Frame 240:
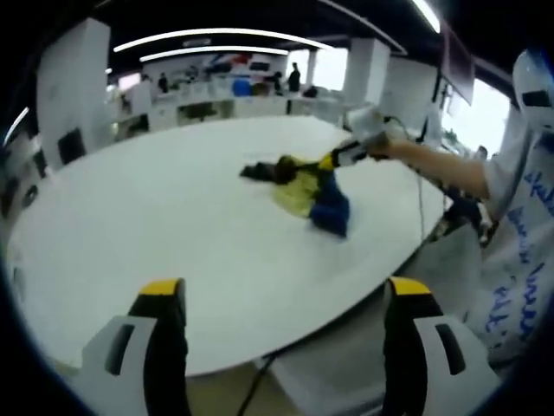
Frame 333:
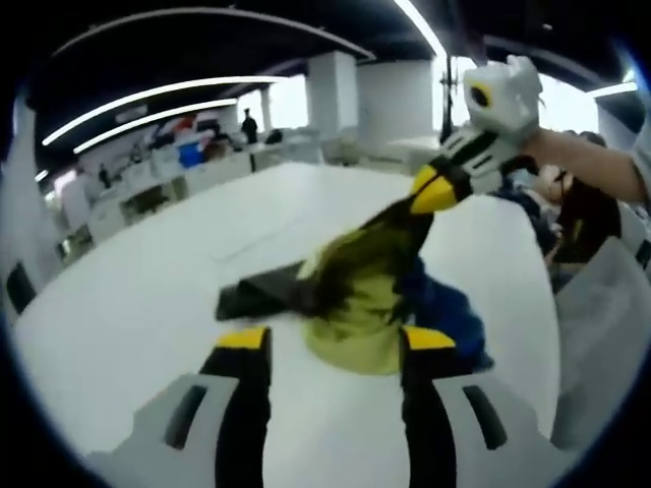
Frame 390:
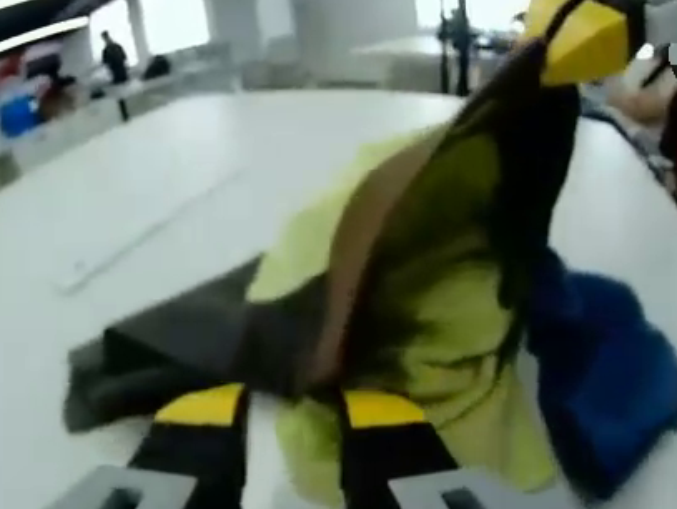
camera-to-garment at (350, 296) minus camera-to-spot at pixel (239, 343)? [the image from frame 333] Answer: 15.2 cm
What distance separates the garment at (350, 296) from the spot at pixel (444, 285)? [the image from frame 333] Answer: 11.5 cm
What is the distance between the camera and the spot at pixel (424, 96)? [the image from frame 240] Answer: 293.3 cm
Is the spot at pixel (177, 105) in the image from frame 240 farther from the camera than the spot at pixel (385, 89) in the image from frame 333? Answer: no
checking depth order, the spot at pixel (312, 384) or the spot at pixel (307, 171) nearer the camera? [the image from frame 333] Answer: the spot at pixel (312, 384)
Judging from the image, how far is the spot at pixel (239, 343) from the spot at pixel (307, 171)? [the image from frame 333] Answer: 95.6 cm
